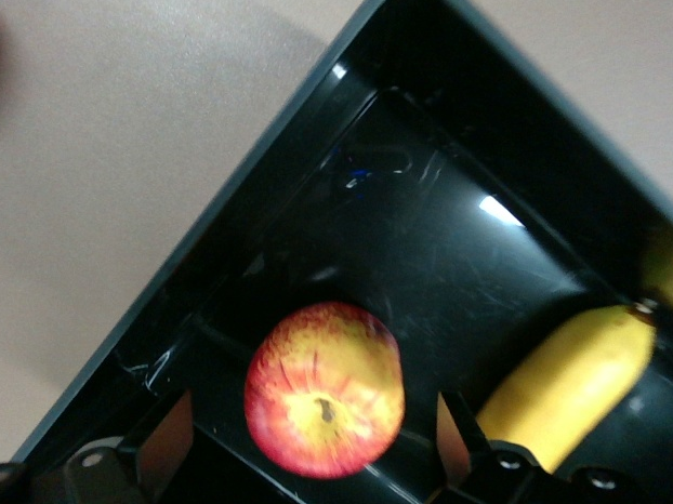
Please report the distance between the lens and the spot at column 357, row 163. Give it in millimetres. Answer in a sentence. It's roughly 210 mm from the lens.
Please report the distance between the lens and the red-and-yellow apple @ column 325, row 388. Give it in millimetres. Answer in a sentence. It's roughly 168 mm from the lens.
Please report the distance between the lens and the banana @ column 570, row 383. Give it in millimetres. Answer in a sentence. It's roughly 198 mm from the lens.
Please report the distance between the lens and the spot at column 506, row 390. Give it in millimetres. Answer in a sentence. It's roughly 218 mm from the lens.
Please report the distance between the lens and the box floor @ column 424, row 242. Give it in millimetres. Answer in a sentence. It's roughly 217 mm from the lens.
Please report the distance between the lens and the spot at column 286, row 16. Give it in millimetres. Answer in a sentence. It's roughly 198 mm from the lens.
